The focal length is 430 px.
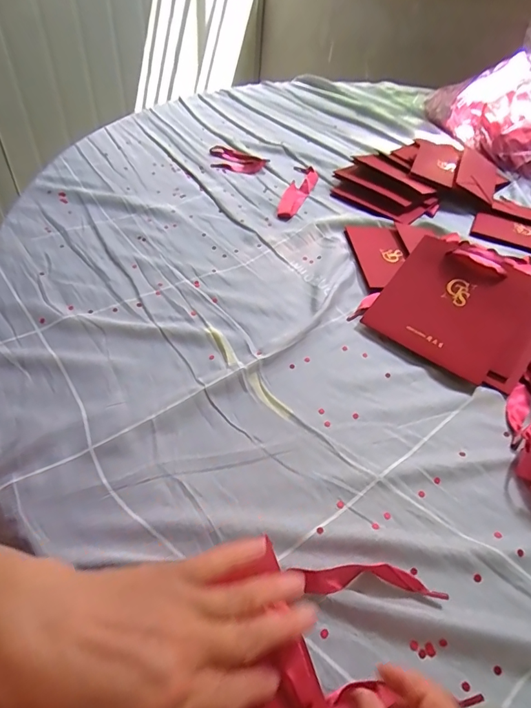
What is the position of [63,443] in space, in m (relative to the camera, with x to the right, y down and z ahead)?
(-0.170, 0.075, 0.366)

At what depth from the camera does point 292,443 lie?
38.5 cm

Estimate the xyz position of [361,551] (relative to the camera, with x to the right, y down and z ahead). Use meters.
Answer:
(0.072, 0.149, 0.327)

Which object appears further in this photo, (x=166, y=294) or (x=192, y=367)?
(x=166, y=294)

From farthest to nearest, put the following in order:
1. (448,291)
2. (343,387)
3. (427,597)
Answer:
(448,291), (343,387), (427,597)

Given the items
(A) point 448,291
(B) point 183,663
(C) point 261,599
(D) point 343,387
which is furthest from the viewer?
(A) point 448,291

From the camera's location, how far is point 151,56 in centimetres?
157.9

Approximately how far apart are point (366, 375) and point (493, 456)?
0.448 feet

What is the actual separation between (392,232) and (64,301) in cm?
45.8

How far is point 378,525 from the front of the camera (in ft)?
1.121

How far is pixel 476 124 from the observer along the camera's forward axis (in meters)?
0.883

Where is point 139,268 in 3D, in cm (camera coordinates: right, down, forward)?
(-15.5, -10.5, 53.4)

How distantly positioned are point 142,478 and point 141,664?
0.558ft

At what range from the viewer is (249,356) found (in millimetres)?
448

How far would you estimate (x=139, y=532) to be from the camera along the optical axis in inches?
12.58

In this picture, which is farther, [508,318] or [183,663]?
[508,318]

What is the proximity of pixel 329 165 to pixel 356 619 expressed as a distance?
73.6 centimetres

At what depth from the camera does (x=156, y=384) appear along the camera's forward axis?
0.423m

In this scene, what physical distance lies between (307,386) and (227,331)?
0.351 ft

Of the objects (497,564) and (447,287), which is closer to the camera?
(497,564)

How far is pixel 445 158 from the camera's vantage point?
2.607 feet

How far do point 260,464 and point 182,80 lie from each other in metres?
1.869

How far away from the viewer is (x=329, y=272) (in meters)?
0.564
